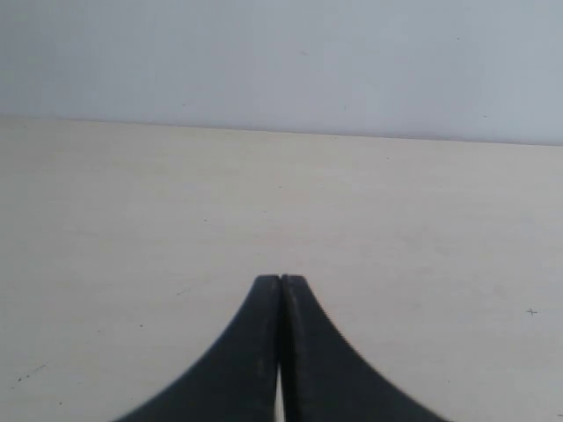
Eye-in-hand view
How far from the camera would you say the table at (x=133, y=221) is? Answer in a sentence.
The table at (x=133, y=221) sits about 44.8 centimeters away.
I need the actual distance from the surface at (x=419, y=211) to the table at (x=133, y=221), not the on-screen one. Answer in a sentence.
My estimate is 33.1 centimeters.
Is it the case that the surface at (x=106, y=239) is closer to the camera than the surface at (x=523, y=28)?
Yep
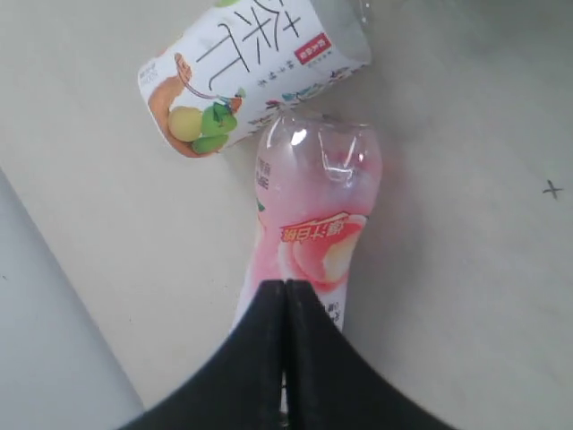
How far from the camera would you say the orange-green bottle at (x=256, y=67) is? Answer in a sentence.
The orange-green bottle at (x=256, y=67) sits about 20.7 centimeters away.
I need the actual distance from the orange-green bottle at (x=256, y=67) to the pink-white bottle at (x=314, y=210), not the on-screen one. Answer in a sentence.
My estimate is 7.3 centimeters.
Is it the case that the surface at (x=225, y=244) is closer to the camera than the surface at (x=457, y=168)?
Nope
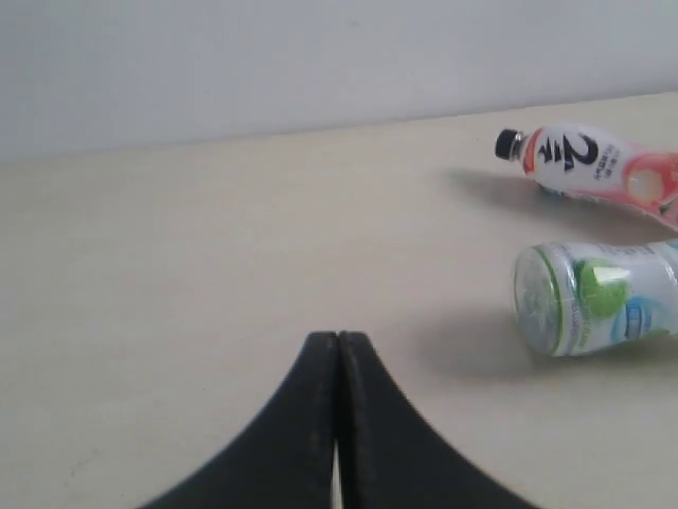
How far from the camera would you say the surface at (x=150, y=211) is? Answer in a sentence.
The surface at (x=150, y=211) sits about 52.1 centimeters away.
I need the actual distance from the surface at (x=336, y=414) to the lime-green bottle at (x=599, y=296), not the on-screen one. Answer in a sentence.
My estimate is 26.3 centimeters.
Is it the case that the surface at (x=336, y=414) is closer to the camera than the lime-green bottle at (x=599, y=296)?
Yep
